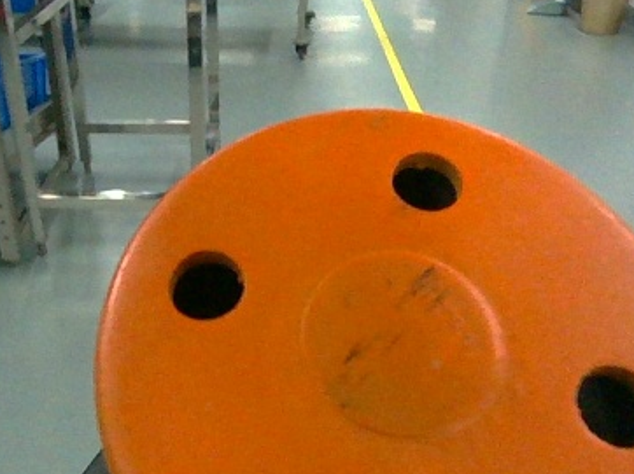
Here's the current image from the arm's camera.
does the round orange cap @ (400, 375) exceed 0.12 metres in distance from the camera No.
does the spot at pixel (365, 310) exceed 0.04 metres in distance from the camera Yes.
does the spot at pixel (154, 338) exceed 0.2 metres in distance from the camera No.
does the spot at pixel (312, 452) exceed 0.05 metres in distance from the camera Yes.
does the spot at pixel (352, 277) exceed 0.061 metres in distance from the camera Yes.
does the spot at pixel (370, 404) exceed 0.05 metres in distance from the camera Yes.
